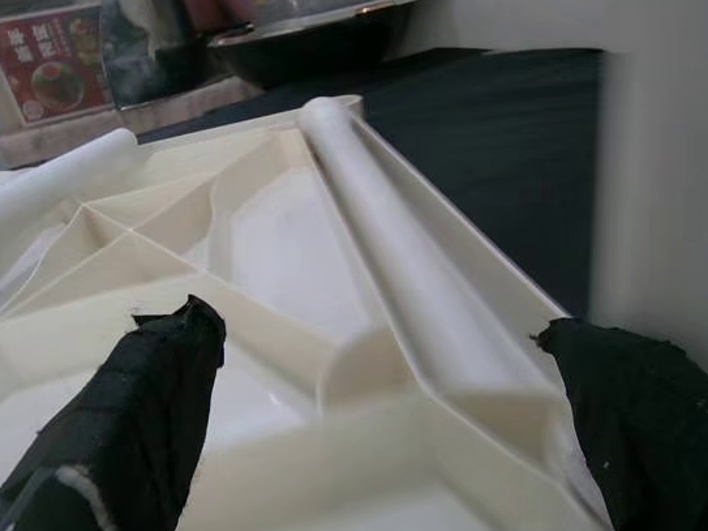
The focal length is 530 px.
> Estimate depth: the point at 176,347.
81 millimeters, roughly.
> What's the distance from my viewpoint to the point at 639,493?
It's about 72 millimeters away.
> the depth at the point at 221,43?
The camera is 861 millimeters from the point at 221,43.
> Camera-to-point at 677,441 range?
Around 66 millimeters.
